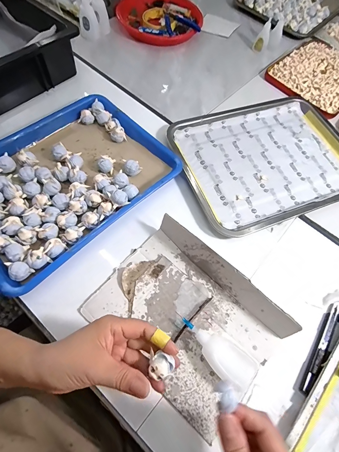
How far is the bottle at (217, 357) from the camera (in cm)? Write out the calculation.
Endpoints: (182, 317), (249, 386)
Physical size ~ 12.3 cm
Apparent size = sqrt((249 - 182)**2 + (386 - 317)**2) = 96 px
Focal length ~ 250 px
Depth = focal length * physical size / apparent size = 250 * 12.3 / 96 = 32.0 cm
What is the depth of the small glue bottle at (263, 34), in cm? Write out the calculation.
Endpoints: (270, 17), (253, 50)
Physical size ~ 9.2 cm
Apparent size = sqrt((270 - 253)**2 + (50 - 17)**2) = 37 px
Depth = focal length * physical size / apparent size = 250 * 9.2 / 37 = 62.2 cm
